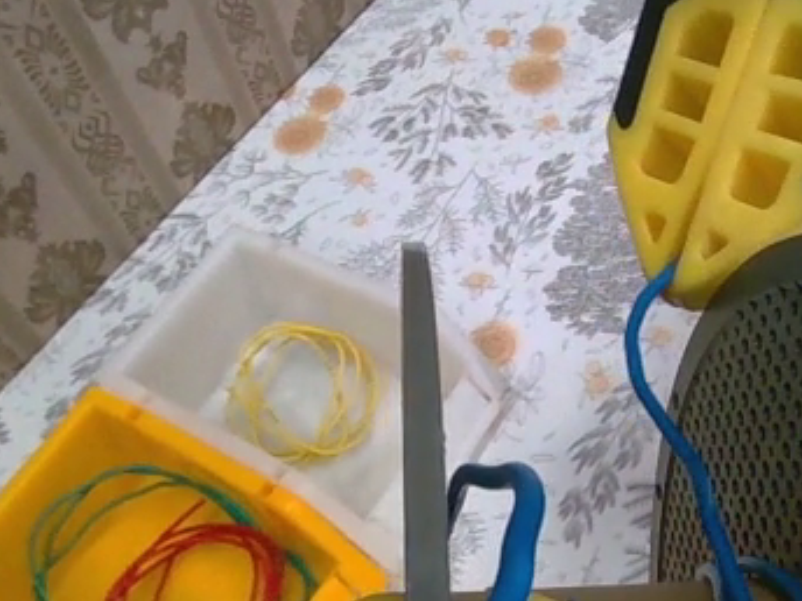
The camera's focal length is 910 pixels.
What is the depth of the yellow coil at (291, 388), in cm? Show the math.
True size ≈ 8.5 cm
Edge pixels: (236, 370), (373, 416)
Size in pixels = √((373 − 236)² + (416 − 370)²) = 145 px
Distance from the camera = focal length × true size ÷ size in pixels = 910 × 8.5 ÷ 145 = 53.3 cm
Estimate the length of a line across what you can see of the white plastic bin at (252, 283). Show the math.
True size ≈ 11.6 cm
Edge pixels: (254, 466), (375, 283)
Size in pixels = √((375 − 254)² + (466 − 283)²) = 219 px
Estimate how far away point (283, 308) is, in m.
0.55
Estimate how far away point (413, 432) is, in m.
0.09
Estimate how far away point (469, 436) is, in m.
0.48
